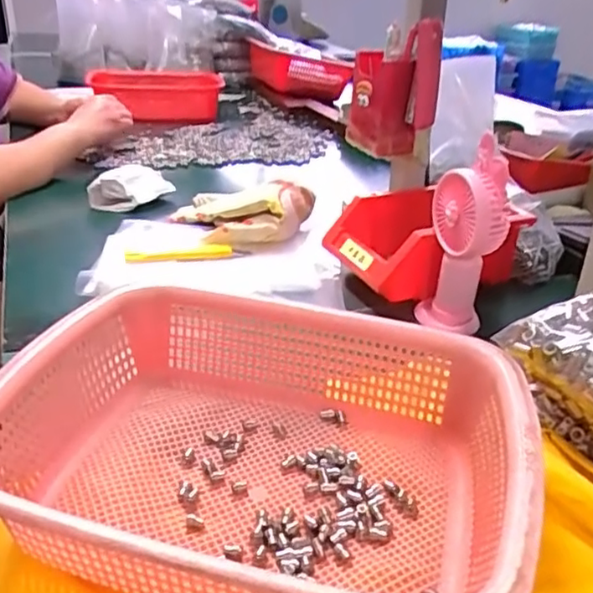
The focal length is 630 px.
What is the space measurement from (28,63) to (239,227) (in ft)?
5.54

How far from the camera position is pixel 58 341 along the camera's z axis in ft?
1.29

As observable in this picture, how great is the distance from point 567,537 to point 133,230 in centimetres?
55.9

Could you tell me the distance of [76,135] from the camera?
1001 millimetres

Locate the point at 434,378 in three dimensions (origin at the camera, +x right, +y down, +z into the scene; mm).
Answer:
(94, 56, 428)

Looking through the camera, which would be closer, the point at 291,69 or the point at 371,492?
the point at 371,492

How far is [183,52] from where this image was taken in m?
1.61

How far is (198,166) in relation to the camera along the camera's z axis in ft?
3.50

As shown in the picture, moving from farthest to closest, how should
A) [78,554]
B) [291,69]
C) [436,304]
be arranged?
[291,69], [436,304], [78,554]

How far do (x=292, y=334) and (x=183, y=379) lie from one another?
0.313 ft

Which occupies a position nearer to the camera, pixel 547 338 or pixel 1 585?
pixel 1 585

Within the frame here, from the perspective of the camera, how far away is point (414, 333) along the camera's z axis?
16.66 inches

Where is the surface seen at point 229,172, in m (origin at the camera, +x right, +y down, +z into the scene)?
(-0.116, -0.212, 1.082)

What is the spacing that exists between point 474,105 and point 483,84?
0.03m

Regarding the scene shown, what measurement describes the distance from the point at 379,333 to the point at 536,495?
0.523ft

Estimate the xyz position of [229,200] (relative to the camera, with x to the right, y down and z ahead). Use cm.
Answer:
(-8.0, -11.5, 75.3)

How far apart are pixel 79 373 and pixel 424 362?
23.0cm

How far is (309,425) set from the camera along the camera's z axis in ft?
1.45

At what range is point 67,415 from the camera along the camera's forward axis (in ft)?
1.31

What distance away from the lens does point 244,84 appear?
1.73 meters

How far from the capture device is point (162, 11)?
4.980 feet

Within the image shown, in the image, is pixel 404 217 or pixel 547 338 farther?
pixel 404 217

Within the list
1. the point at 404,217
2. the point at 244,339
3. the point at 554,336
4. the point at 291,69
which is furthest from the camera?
the point at 291,69
